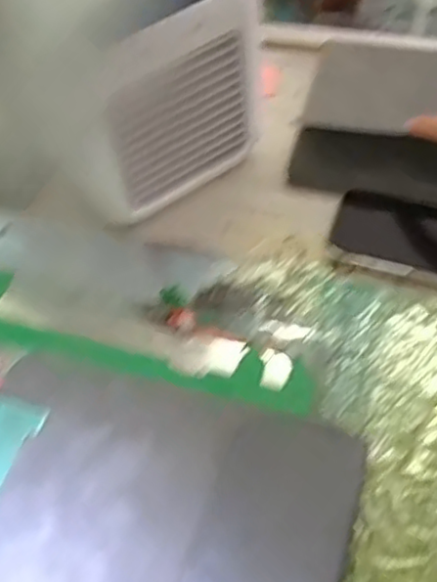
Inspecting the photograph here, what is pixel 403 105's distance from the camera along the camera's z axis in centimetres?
53.5

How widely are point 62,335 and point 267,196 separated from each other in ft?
0.678

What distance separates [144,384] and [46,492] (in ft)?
0.300

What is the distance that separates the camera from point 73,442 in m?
0.438

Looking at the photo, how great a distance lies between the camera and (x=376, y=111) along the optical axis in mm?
536

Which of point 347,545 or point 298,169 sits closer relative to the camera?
point 347,545

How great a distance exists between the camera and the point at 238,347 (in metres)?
0.460

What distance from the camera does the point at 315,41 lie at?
2.121ft

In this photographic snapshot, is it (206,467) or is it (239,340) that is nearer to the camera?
(206,467)

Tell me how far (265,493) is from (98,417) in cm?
12.1

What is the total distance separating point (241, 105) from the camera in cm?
52.0

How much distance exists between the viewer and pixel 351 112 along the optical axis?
538 millimetres

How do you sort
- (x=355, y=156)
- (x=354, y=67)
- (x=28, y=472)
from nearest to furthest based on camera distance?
(x=28, y=472)
(x=355, y=156)
(x=354, y=67)

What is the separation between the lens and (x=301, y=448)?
421 mm

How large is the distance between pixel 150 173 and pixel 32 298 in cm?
13.2

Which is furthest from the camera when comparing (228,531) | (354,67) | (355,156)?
(354,67)

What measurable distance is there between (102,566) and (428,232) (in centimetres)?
38.0

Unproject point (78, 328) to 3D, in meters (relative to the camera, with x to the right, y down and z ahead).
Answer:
(-0.104, 0.027, 0.490)

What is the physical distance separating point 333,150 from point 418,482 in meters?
0.262

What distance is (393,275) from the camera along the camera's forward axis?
495 millimetres

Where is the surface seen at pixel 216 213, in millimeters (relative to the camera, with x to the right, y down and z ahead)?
(-2, -66, 559)

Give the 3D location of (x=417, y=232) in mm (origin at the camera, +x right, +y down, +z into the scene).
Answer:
(176, -52, 586)

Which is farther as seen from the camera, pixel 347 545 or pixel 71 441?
pixel 71 441
